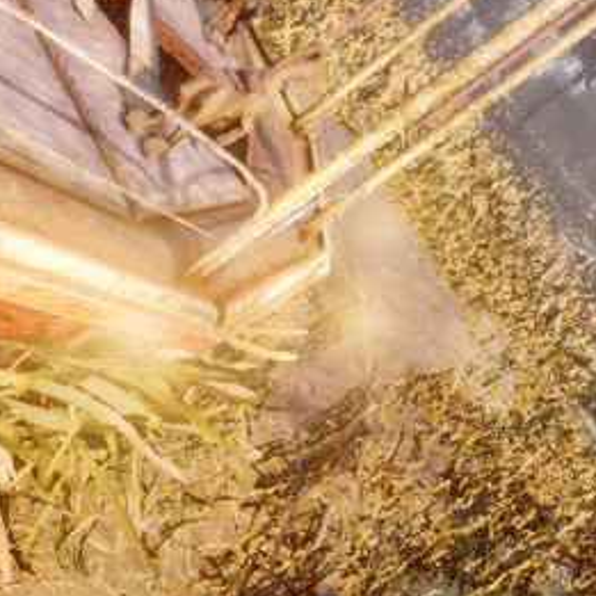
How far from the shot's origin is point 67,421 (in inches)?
150

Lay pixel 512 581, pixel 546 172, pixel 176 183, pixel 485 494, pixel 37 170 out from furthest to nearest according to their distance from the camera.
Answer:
pixel 546 172
pixel 485 494
pixel 512 581
pixel 176 183
pixel 37 170

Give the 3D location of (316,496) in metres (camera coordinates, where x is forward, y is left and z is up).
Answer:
(5.80, -0.16, -1.59)

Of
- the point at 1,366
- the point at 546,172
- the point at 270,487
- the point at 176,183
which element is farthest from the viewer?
the point at 546,172

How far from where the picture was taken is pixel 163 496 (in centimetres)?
481

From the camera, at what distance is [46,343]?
12.1ft

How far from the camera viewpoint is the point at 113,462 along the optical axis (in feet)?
15.9

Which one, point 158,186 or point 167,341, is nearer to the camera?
point 167,341

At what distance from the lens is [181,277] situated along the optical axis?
3.41 m

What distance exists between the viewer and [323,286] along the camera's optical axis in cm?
806

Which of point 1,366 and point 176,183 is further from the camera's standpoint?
point 176,183

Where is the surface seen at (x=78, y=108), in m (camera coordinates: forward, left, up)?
(3.91, 1.13, 0.98)

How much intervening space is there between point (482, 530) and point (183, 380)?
380cm

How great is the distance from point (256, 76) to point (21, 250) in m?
2.20

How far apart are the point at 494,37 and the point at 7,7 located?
5.96ft

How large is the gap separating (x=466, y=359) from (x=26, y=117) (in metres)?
7.08

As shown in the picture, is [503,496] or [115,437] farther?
[503,496]

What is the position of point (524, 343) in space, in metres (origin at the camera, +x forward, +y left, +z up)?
(11.06, -3.52, -0.72)

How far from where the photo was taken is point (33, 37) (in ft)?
12.7

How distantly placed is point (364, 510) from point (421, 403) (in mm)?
1927

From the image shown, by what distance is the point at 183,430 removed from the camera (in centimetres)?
446

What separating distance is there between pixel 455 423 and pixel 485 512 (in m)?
1.16

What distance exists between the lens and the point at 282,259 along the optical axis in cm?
474
